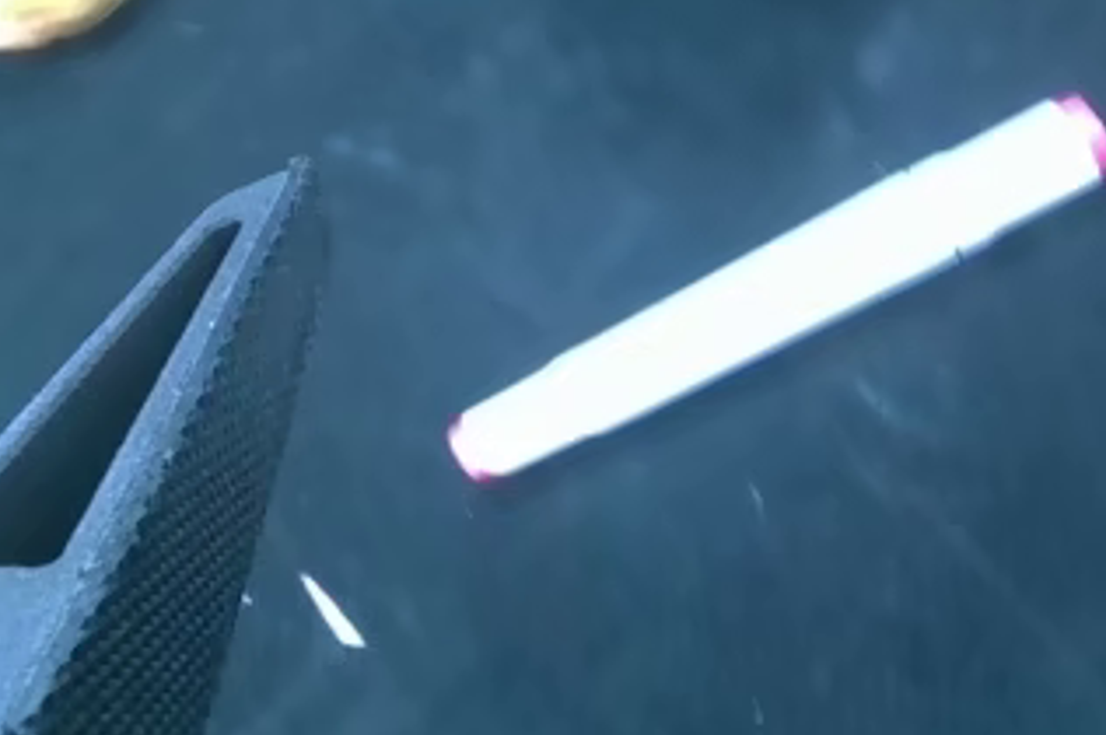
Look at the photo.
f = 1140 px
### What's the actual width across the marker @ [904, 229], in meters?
0.020

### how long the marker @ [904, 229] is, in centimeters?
15.5

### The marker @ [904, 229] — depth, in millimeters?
238

